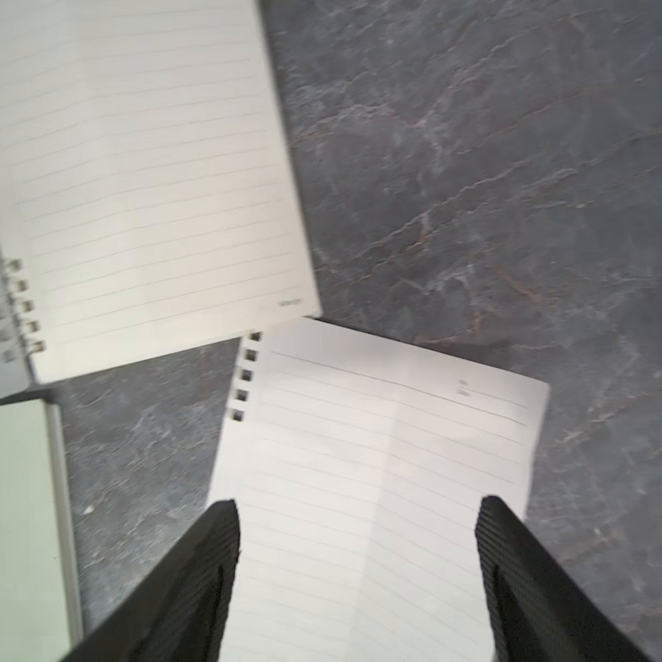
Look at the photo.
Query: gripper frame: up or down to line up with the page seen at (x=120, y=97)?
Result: up
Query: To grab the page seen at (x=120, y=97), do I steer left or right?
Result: left
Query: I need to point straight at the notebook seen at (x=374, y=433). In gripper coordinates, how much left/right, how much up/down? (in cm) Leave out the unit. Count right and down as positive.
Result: [0.7, 4.0]
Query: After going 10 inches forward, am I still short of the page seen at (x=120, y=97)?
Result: no
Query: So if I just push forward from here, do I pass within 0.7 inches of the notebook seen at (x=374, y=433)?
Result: no
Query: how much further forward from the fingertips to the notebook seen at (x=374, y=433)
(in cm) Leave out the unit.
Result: 7.9
